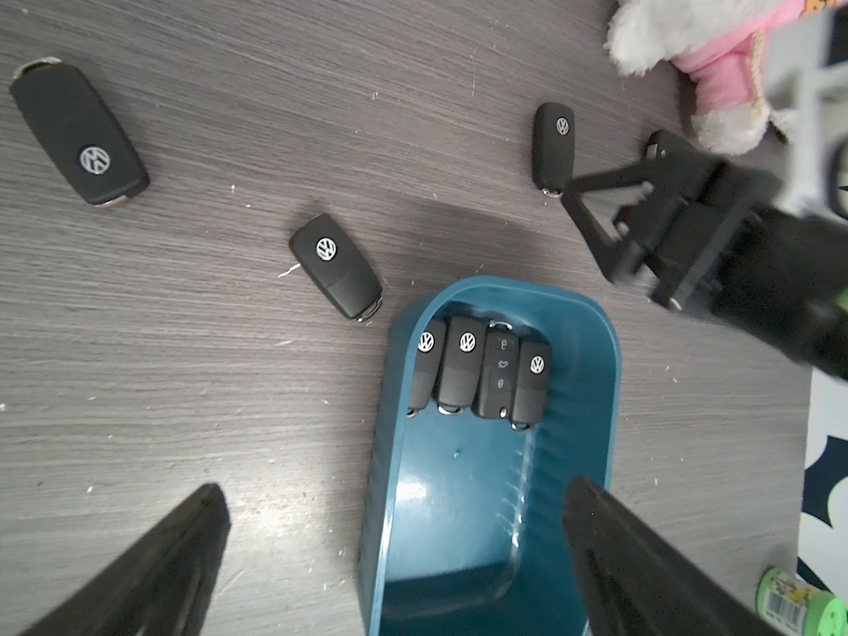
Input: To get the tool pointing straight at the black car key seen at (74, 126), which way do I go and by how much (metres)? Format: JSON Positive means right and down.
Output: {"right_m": -0.158, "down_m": -0.079}
